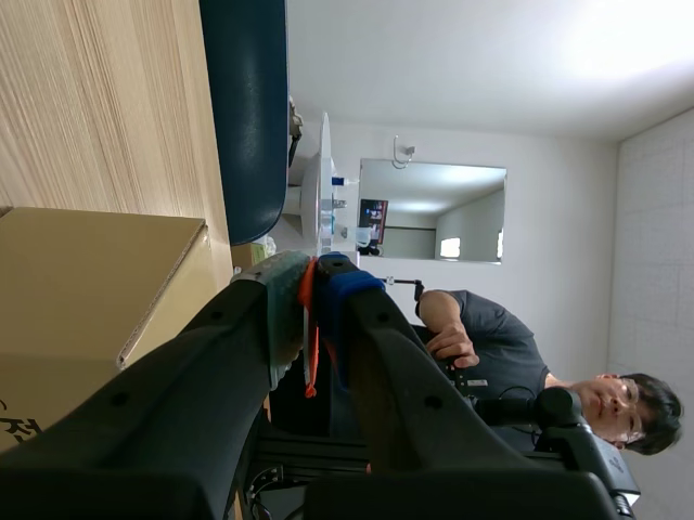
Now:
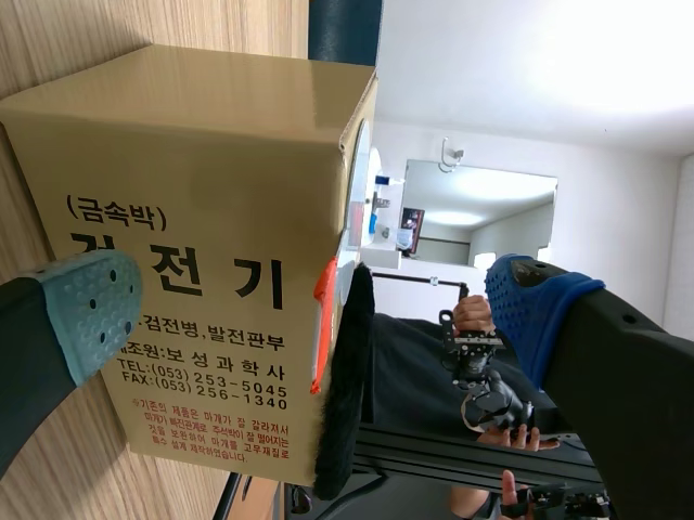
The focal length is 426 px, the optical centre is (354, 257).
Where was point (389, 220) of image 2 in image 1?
[347, 220]
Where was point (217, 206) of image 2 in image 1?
[42, 395]
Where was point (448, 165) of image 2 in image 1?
[400, 162]
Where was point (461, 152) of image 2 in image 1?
[412, 148]
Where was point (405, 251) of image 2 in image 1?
[365, 249]
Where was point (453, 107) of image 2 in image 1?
[402, 106]
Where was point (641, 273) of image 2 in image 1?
[589, 254]
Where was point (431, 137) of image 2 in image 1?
[383, 134]
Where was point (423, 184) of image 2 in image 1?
[381, 179]
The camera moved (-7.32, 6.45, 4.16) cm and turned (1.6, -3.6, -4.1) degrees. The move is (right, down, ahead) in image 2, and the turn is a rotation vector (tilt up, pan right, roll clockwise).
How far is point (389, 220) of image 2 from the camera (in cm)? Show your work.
Same point in image 1: (347, 220)
Lens distortion: small
With the camera's turn undone = (347, 220) rotated by (-1.6, 3.6, 4.1) degrees = (376, 232)
Parallax in x = 376 - 389 = -13 px
Pixels from centre = 376 - 354 = 22 px
Depth = (focal length * move right - pixels from centre * move ahead) / parallax = (426 * (-7.32) - 22 * 4.16) / (-13) = (-3118.32 - 91.52) / (-13) = -3209.84 / (-13) = 246.9 cm
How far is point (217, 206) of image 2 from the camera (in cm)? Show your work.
Same point in image 1: (42, 395)
Lens distortion: small
With the camera's turn undone = (42, 395) rotated by (-1.6, 3.6, 4.1) degrees = (70, 381)
Parallax in y = 381 - 206 = 175 px
Pixels from centre = 381 - 257 = 124 px
Depth = (focal length * move down - pixels from centre * move ahead) / parallax = (426 * 6.45 - 124 * 4.16) / 175 = (2747.7 - 515.84) / 175 = 2231.86 / 175 = 12.8 cm
